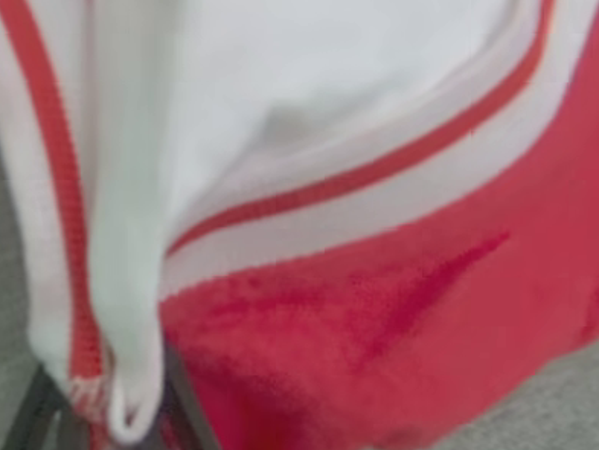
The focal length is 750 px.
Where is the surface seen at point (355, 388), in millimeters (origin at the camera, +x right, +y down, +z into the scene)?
(8, 24, 113)

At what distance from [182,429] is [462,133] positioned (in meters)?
0.06

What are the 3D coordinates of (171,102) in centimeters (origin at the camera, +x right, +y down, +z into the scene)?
(-1.6, -1.6, 9.7)

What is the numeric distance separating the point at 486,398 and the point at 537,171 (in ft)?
0.12

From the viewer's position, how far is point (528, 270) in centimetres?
12.9

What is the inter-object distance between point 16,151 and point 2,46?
0.01 meters

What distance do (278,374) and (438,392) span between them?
0.03 m

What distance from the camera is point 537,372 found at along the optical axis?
0.445 feet

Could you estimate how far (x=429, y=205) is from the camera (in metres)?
0.12

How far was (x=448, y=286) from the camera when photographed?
4.80 inches

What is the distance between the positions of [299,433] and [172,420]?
2.9 cm

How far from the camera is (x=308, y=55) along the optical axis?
4.33 inches

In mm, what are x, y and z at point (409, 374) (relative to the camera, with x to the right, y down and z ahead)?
(16, 22, 117)

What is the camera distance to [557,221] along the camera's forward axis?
13.2cm

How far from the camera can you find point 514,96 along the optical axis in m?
0.12

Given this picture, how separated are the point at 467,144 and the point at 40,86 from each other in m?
0.06

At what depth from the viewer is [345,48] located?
11.3 cm

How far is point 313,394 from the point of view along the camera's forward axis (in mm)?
110
